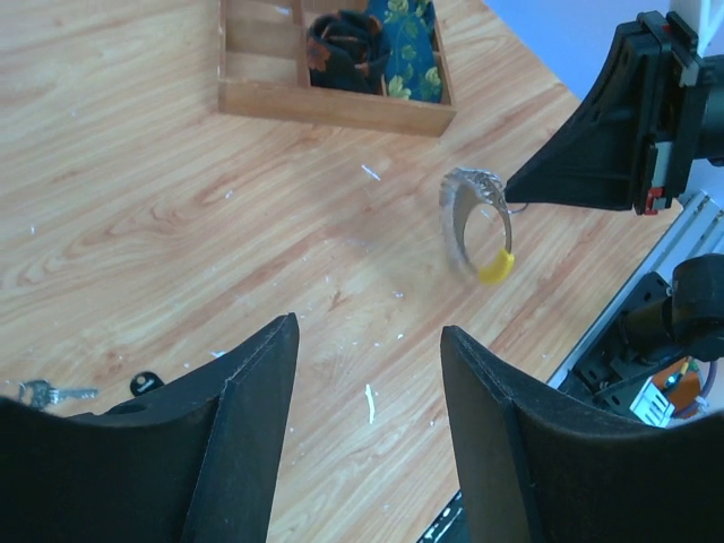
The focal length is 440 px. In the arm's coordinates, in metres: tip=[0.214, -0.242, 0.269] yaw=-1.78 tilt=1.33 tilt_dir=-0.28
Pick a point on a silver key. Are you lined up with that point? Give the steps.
Silver key: pixel (43, 395)
Where the gripper would land if lowered vertically: (285, 421)
Error right in the picture ≈ -0.183 m
Error up in the picture ≈ 0.007 m
Picture right, in the arm's axes = (cos(yaw), sin(yaw)) = (cos(-1.78), sin(-1.78)) = (-0.208, -0.978)
Picture up, in the arm's axes = (-sin(yaw), cos(yaw)) = (0.978, -0.208)
Move = error right · picture right + error up · picture up = -0.183 · (-0.208, -0.978) + 0.007 · (0.978, -0.208) = (0.045, 0.178) m
New position = tip + move = (0.214, -0.242) + (0.045, 0.178) = (0.259, -0.064) m
Length of the move = √(0.045² + 0.178²) = 0.184 m
Lined up (within 0.02 m)? 0.184 ≥ 0.02, so no
